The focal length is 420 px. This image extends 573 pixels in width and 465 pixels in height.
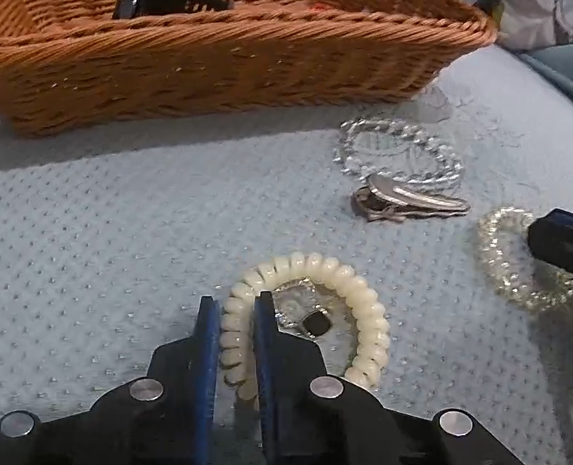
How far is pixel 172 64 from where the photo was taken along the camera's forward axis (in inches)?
6.25

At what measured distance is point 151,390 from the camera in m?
0.075

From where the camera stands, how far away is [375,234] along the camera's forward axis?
0.166 meters

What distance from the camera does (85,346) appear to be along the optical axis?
11.7 cm

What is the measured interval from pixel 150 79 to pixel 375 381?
5.81 inches

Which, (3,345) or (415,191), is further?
(415,191)

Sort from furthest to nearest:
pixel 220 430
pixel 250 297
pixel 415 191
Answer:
1. pixel 415 191
2. pixel 250 297
3. pixel 220 430

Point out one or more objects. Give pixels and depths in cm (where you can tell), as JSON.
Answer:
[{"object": "bed", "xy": [2, 273], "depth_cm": 12.6}, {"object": "clear beaded bracelet", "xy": [399, 156]}, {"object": "shallow rectangular wicker basket", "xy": [212, 68], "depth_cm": 17.0}, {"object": "cream spiral coil band", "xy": [311, 314]}, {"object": "silver metal hair clip", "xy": [409, 200], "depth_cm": 17.2}]

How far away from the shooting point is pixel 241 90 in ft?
0.632

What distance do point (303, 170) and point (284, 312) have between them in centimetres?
7.4

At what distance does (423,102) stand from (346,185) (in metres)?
0.110

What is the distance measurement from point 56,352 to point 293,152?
13.2 centimetres

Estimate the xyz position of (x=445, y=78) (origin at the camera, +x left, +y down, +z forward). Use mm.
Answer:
(-123, -113, 286)

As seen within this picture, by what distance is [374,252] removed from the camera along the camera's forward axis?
0.159 meters

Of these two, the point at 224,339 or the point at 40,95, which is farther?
the point at 40,95

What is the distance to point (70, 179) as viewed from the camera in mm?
160

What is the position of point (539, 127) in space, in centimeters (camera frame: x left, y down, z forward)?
(-19.9, -7.7, 27.4)

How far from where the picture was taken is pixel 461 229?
176mm
